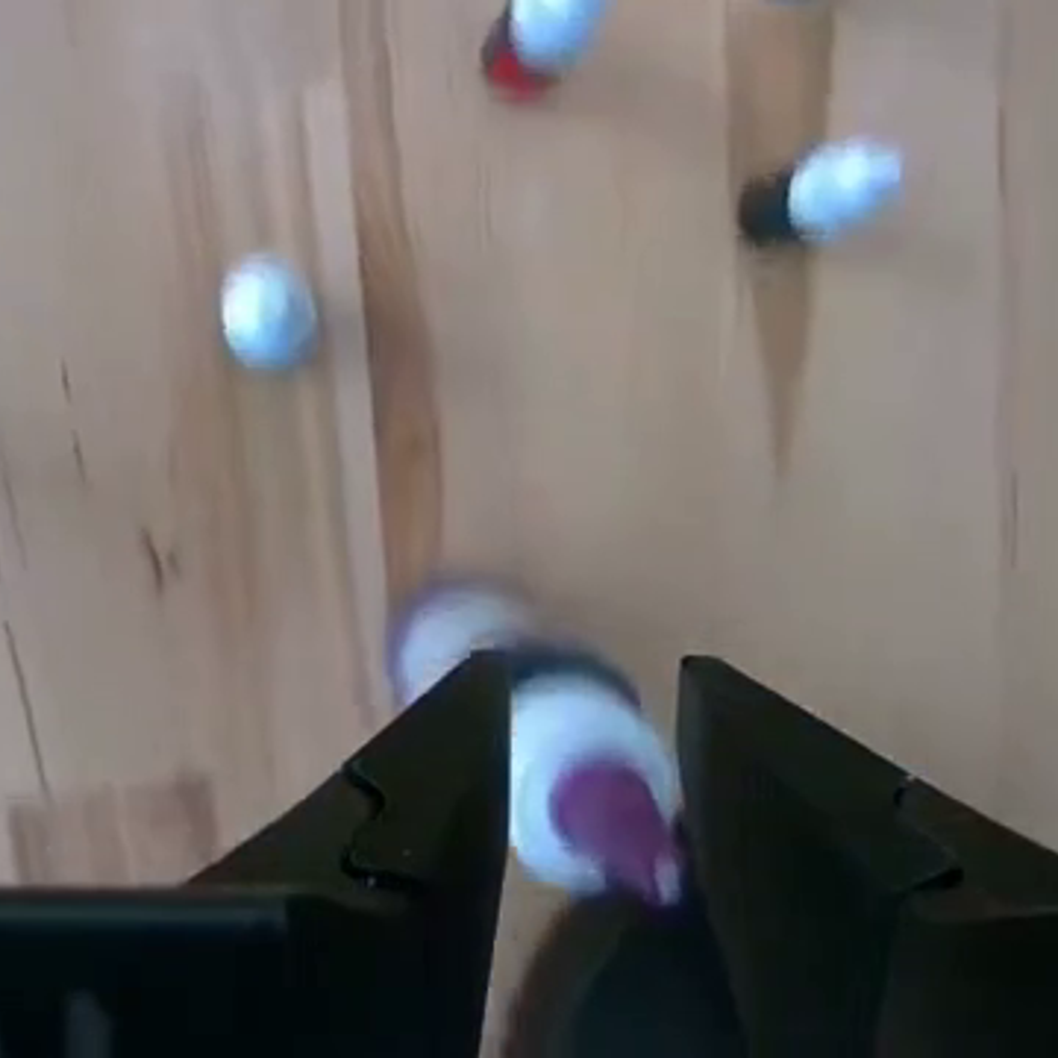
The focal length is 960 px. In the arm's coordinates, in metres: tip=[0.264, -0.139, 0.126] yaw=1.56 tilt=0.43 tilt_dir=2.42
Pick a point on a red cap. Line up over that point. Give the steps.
Red cap: at (606, 812)
Going straight down, the gripper lands at: (422, 608)
Offset right in the image ≈ 0.007 m
Offset up in the image ≈ -0.020 m
Image right, in the arm's axes = (cos(yaw), sin(yaw)) = (cos(1.56), sin(1.56)) = (0.011, 1.000)
Image up, in the arm's axes = (-sin(yaw), cos(yaw)) = (-1.000, 0.011)
Move = offset right × image right + offset up × image up = 0.007 × (0.011, 1.000) + (-0.020) × (-1.000, 0.011) = (0.020, 0.007) m
New position = tip + move = (0.264, -0.139) + (0.020, 0.007) = (0.284, -0.132) m
Length of the move = √(0.020² + 0.007²) = 0.021 m
Already lined up (within 0.02 m)? 0.021 ≥ 0.02, so no
